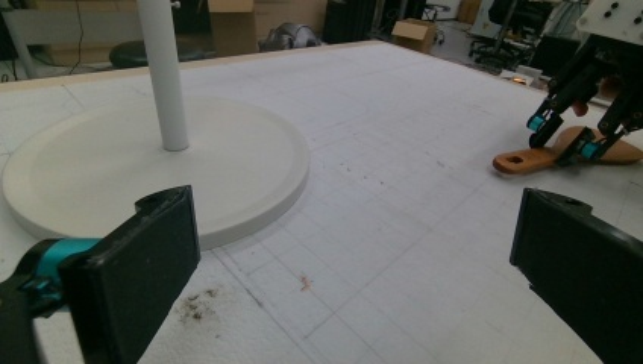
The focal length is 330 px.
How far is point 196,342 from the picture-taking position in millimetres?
148

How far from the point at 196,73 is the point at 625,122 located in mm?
476

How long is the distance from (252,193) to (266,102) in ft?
0.635

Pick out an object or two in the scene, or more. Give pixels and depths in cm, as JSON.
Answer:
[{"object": "spatula", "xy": [522, 160], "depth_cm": 31.9}]

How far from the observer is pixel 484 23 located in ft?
11.786

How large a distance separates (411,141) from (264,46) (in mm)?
2832

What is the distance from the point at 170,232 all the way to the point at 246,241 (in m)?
0.129

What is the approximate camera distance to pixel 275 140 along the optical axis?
291 millimetres

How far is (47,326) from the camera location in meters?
0.136

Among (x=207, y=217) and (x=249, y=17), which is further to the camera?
(x=249, y=17)

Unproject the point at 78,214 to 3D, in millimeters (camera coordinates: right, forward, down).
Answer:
(-140, 187, 19)

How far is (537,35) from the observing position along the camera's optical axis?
3.187 metres

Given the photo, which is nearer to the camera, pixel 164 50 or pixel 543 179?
pixel 164 50

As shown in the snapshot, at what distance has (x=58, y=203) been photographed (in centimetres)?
19.2

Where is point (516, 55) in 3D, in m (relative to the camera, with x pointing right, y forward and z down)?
(1.987, 3.335, -1.293)

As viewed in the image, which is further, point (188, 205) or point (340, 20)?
point (340, 20)

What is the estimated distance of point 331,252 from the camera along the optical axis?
20.4cm

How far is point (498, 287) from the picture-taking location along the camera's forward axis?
19.8 cm
